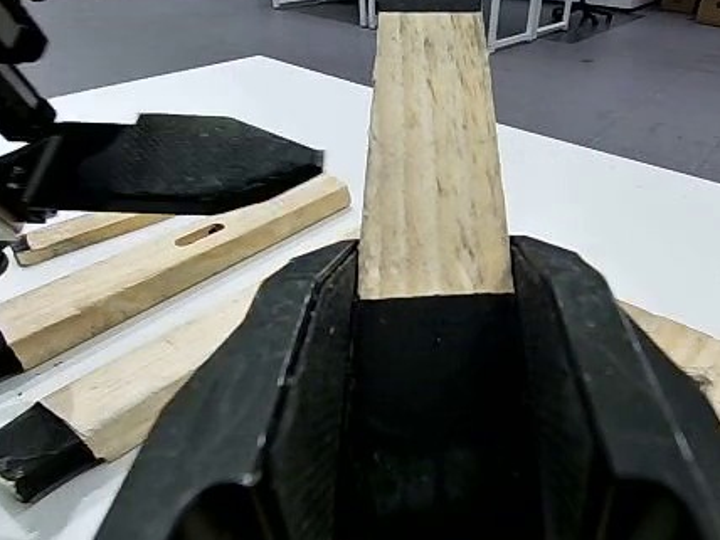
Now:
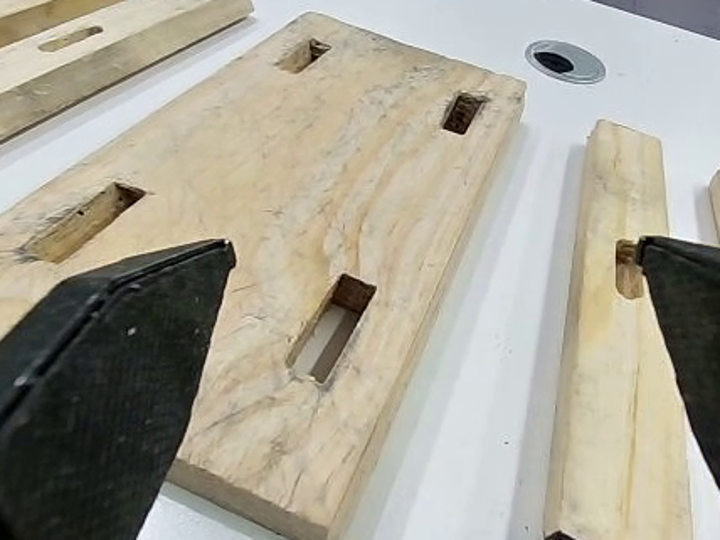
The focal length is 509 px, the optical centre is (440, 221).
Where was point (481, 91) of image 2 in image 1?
[699, 368]
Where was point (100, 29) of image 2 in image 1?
hidden
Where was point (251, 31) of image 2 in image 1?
hidden
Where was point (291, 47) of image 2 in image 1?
hidden
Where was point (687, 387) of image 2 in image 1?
on the gripper
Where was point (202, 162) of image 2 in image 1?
hidden
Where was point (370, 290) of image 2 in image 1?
out of view
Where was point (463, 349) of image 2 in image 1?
out of view
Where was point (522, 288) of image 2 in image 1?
out of view
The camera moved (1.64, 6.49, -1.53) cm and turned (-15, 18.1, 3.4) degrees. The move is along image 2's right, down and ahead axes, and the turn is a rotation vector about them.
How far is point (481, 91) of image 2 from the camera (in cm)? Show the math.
In image 1: (699, 368)
Lens distortion: small
Without the rotation = (699, 368) rotated by (15, -18.1, -3.4) degrees = (517, 214)
Parallax in y = 214 − 91 = 123 px
Pixels from centre = 214 − 221 = -7 px
Depth = (focal length × move down − pixels from centre × move ahead) ÷ parallax = (509 × 6.49 − (-7) × (-1.53)) ÷ 123 = (3303.41 − 10.71) ÷ 123 = 3292.7 ÷ 123 = 26.8 cm
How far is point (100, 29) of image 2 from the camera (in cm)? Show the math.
In image 1: hidden, so can't triangulate
Depth ≈ 25.9 cm
